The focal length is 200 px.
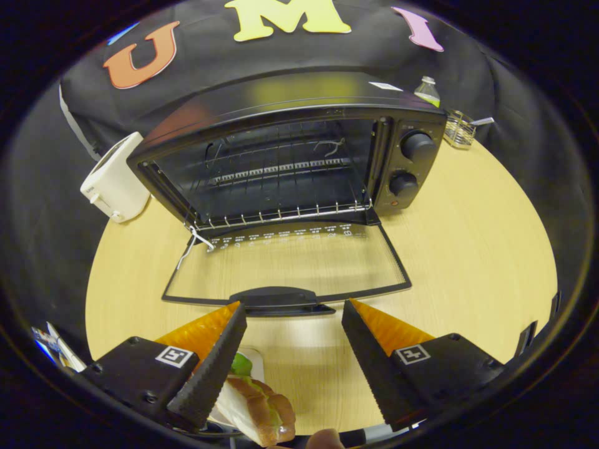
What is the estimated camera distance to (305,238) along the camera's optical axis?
0.889ft

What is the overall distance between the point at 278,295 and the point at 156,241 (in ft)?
0.857

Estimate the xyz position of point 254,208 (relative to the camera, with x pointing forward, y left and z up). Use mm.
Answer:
(261, 59, 24)

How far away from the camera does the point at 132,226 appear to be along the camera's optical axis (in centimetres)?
34.5

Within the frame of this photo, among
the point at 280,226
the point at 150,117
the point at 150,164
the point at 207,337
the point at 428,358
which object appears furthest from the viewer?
the point at 150,117

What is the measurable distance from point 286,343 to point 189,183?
249 millimetres

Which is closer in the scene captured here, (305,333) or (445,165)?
(305,333)

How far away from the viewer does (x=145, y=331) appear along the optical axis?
0.650 ft

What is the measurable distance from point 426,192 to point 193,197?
36.3 cm

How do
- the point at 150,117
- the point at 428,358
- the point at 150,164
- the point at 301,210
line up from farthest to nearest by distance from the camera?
1. the point at 150,117
2. the point at 301,210
3. the point at 150,164
4. the point at 428,358

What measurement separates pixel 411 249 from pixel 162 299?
0.360 m

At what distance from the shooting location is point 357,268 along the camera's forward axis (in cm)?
23.3

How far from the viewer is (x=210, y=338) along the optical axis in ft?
0.286

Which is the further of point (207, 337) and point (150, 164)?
point (150, 164)

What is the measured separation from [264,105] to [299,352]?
0.910 feet

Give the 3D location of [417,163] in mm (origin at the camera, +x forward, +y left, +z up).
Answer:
(176, -121, 73)

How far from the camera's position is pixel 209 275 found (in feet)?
0.826

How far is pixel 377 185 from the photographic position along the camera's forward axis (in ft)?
0.710

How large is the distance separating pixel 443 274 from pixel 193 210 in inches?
13.39

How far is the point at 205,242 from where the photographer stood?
0.856 feet

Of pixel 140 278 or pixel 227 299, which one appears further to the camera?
pixel 140 278

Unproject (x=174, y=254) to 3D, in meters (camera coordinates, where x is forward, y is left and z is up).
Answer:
(0.283, 0.202, -0.054)

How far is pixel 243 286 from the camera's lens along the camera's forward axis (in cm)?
23.7
